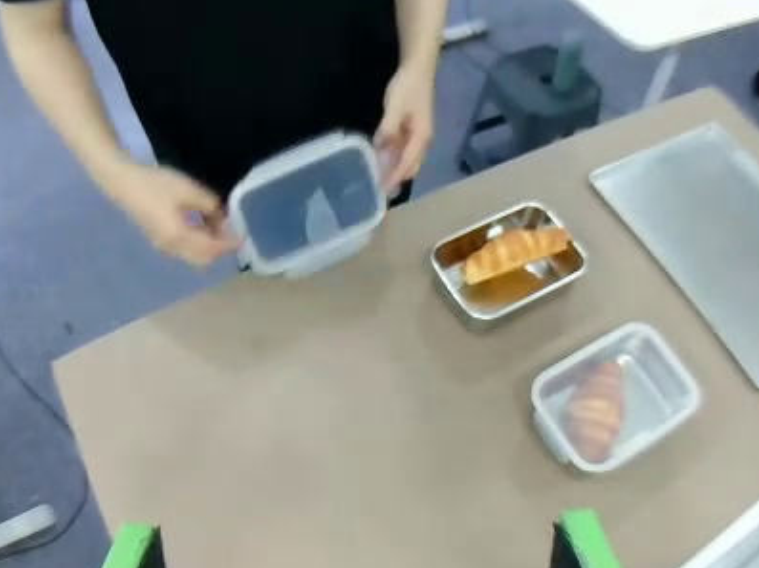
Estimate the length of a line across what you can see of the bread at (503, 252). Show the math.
Physical size ≈ 14.1 cm
Endpoints: (464, 269), (563, 229)
Size in the image = sqrt((563 - 464)^2 + (269 - 229)^2) = 107 px
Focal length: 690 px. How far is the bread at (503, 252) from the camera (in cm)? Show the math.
Depth = focal length * physical size / size in the image = 690 * 14.1 / 107 = 90.9 cm
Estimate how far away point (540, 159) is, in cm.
100.6
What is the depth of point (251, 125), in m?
0.82
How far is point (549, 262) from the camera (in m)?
0.90
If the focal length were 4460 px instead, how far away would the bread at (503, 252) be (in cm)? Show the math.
Depth = focal length * physical size / size in the image = 4460 * 14.1 / 107 = 587.7 cm
